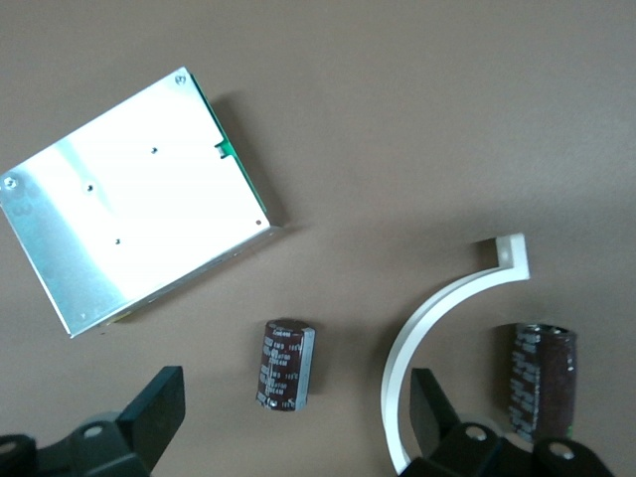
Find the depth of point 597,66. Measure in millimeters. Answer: 228
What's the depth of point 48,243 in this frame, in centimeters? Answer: 21.2
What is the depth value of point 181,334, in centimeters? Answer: 24.8
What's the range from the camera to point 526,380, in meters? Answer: 0.214
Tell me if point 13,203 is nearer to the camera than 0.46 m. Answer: yes
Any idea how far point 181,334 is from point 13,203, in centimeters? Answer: 12.0
